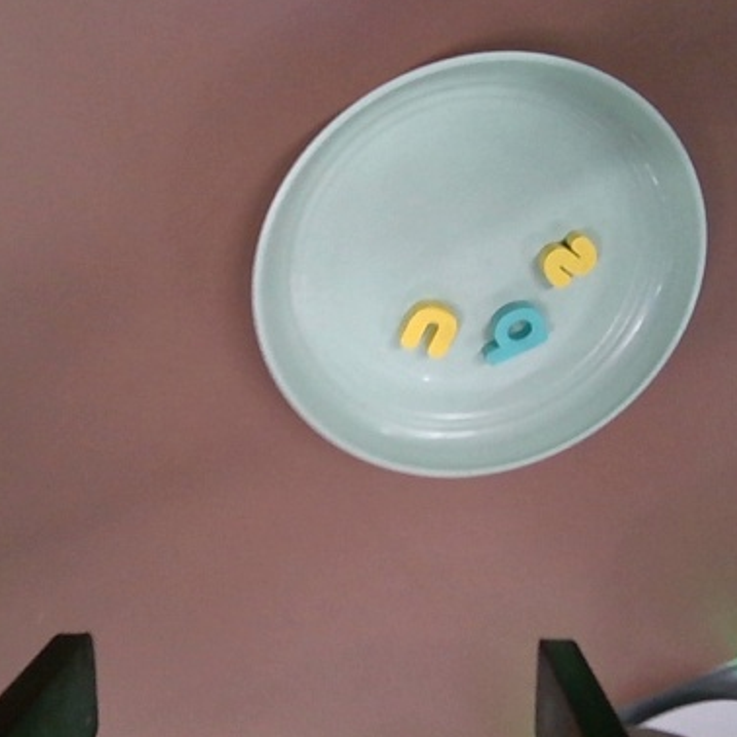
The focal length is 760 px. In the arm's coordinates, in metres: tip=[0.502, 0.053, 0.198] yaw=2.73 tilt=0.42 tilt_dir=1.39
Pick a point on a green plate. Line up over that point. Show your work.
Green plate: at (388, 205)
Spot straight below the gripper: (295, 292)
Offset right in the picture ≈ 0.042 m
Offset up in the picture ≈ 0.036 m
Picture right, in the arm's axes = (cos(yaw), sin(yaw)) = (cos(2.73), sin(2.73)) = (-0.916, 0.400)
Picture up, in the arm's axes = (-sin(yaw), cos(yaw)) = (-0.400, -0.916)
Move = offset right × picture right + offset up × picture up = 0.042 × (-0.916, 0.400) + 0.036 × (-0.400, -0.916) = (-0.053, -0.016) m
Target = tip + move = (0.502, 0.053) + (-0.053, -0.016) = (0.449, 0.037) m
Distance to move = √((-0.053)² + (-0.016)²) = 0.055 m
Lined up to begin with (within 0.02 m)? 0.055 ≥ 0.02, so no
